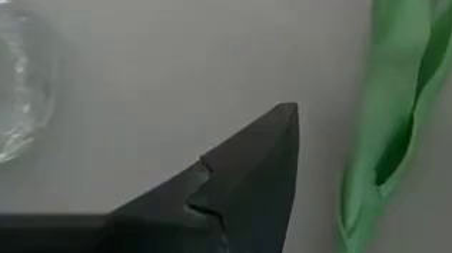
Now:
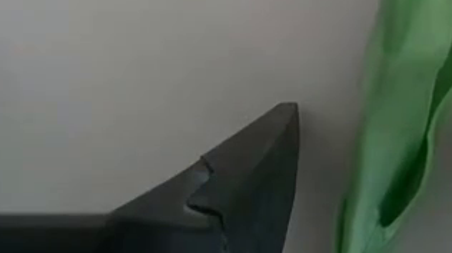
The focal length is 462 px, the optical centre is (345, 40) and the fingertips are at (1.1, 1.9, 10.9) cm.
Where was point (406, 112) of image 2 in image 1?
[399, 94]
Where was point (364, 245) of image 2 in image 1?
[362, 200]
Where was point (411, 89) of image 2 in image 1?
[397, 74]
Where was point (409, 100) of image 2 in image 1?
[396, 84]
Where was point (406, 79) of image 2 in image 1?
[392, 66]
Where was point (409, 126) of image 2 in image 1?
[397, 103]
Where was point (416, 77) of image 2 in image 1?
[401, 65]
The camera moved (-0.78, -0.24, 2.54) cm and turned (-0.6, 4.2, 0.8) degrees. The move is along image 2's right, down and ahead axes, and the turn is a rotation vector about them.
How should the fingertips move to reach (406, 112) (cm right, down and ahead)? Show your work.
In image 1: (399, 94)
Lens distortion: small
With the camera's turn undone = (399, 94) rotated by (0.6, -4.2, -0.8) degrees = (366, 88)
Parallax in x = 366 - 406 = -40 px
Pixels from centre = 366 - 345 = 21 px
Depth = (focal length · move right - pixels from centre · move ahead) / parallax = (462 · (-0.78) - 21 · 2.54) / (-40) = (-360.36 - 53.34) / (-40) = -413.7 / (-40) = 10.3 cm
Right of the camera = (x - centre x) · depth / focal length = (406 - 345) · 10.3 / 462 = 1.4 cm
Down from the camera = (y - centre y) · depth / focal length = (112 - 40) · 10.3 / 462 = 1.6 cm
From the fingertips = (right, down, depth) - fingertips = (1.4, 1.6, 10.3) - (1.1, 1.9, 10.9) = (0.3, -0.3, -0.6) cm
Between the fingers? yes
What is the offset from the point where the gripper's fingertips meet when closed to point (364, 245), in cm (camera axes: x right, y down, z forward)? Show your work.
In image 1: (362, 200)
Lens distortion: small
With the camera's turn undone = (362, 200) rotated by (0.6, -4.2, -0.8) degrees = (330, 195)
Parallax in y = 195 - 245 = -50 px
Pixels from centre = 195 - 40 = 155 px
Depth = (focal length · move down - pixels from centre · move ahead) / parallax = (462 · (-0.24) - 155 · 2.54) / (-50) = (-110.88 - 393.7) / (-50) = -504.58 / (-50) = 10.1 cm
Right of the camera = (x - centre x) · depth / focal length = (364 - 345) · 10.1 / 462 = 0.4 cm
Down from the camera = (y - centre y) · depth / focal length = (245 - 40) · 10.1 / 462 = 4.5 cm
From the fingertips = (right, down, depth) - fingertips = (0.4, 4.5, 10.1) - (1.1, 1.9, 10.9) = (-0.7, 2.6, -0.8) cm
Between the fingers? no
